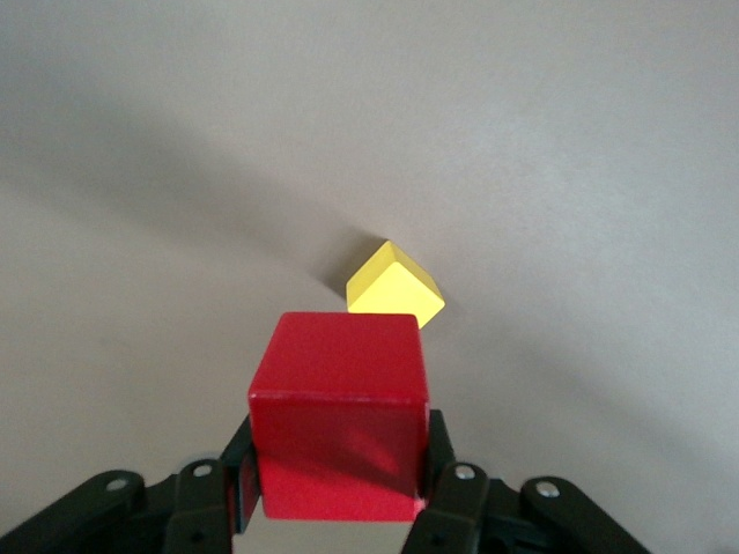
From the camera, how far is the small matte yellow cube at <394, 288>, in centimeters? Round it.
around 30 centimeters
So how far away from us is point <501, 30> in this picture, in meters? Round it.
around 0.29 meters
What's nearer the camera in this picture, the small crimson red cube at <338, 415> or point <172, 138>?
the small crimson red cube at <338, 415>
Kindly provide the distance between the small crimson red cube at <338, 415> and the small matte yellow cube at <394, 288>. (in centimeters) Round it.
around 18 centimeters
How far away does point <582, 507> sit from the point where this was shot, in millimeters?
around 99 millimeters
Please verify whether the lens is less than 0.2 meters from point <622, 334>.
no
